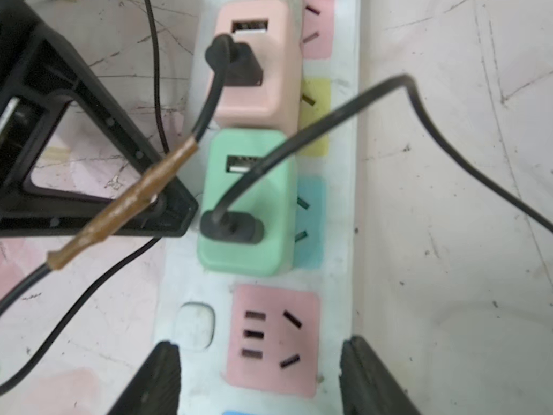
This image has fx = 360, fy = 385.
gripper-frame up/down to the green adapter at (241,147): up: 0.040 meters
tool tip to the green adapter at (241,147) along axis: 0.039 meters
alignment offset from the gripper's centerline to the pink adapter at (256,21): left: 0.001 meters, up: 0.071 meters
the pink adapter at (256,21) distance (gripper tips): 0.098 meters
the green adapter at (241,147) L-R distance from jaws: left: 0.005 meters
